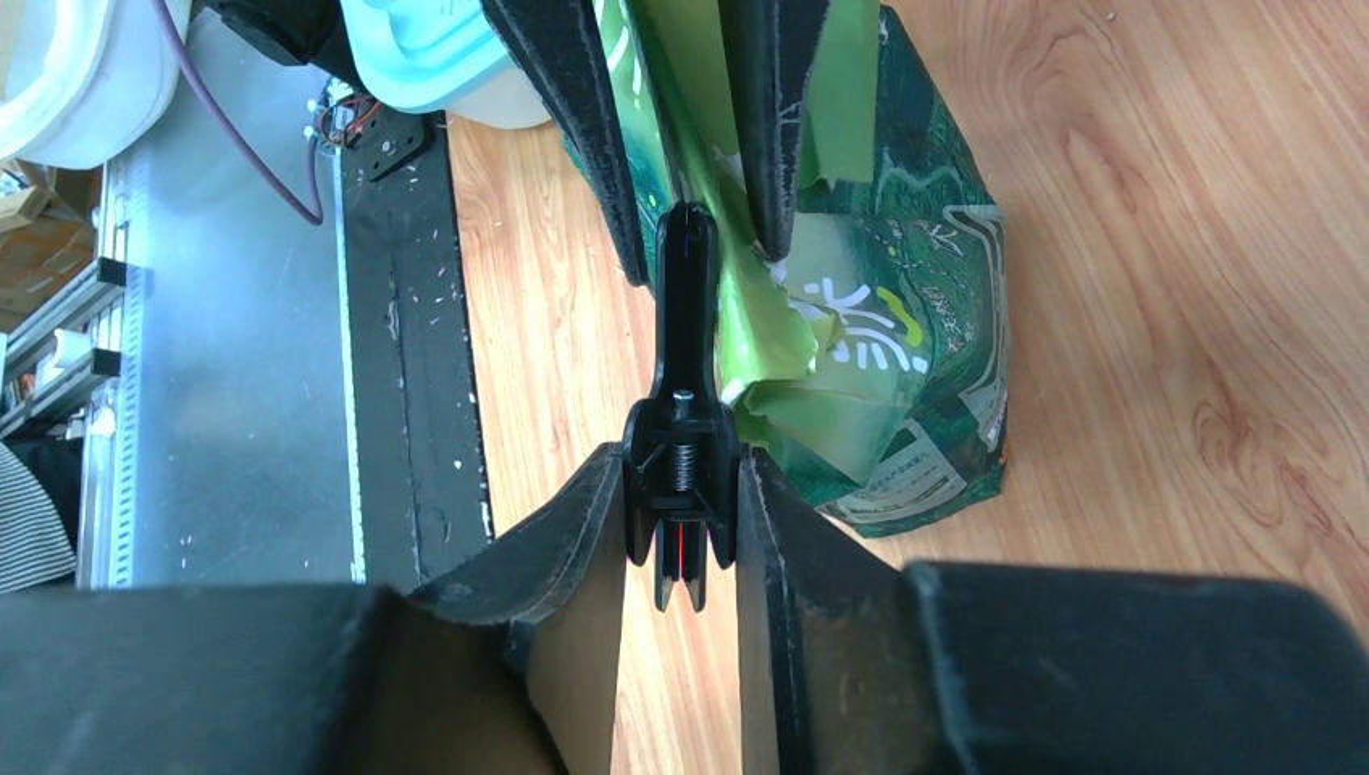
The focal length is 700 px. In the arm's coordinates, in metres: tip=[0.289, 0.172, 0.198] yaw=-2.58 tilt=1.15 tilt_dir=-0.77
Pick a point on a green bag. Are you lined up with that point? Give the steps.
Green bag: pixel (862, 326)
Going straight down, the gripper lands at: (864, 503)
Gap right in the image ≈ 0.037 m
Gap up in the image ≈ 0.037 m
Image right, in the arm's axes = (cos(yaw), sin(yaw)) = (cos(-2.58), sin(-2.58)) = (-0.846, -0.533)
Image up, in the arm's axes = (-sin(yaw), cos(yaw)) = (0.533, -0.846)
Move = gap right · image right + gap up · image up = 0.037 · (-0.846, -0.533) + 0.037 · (0.533, -0.846) = (-0.012, -0.051) m
Goal = tip + move = (0.289, 0.172) + (-0.012, -0.051) = (0.277, 0.121) m
Length of the move = √((-0.012)² + (-0.051)²) = 0.052 m
Lined up (within 0.02 m)? 0.052 ≥ 0.02, so no
